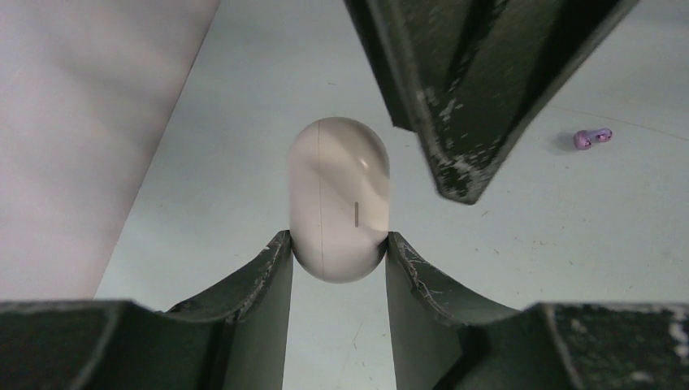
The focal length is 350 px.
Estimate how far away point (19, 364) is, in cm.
3.0
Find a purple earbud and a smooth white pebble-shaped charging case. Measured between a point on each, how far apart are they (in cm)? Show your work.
Purple earbud: pixel (587, 136), depth ~ 31.2 cm
Smooth white pebble-shaped charging case: pixel (338, 162), depth ~ 12.3 cm
Offset across the image ~ 22.3 cm
Depth offset = 31.2 - 12.3 = 18.9 cm
Total distance = sqrt(offset across the image**2 + depth offset**2) = sqrt(22.3**2 + 18.9**2) = 29.2 cm
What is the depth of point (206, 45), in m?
0.519
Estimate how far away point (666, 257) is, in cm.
28.8
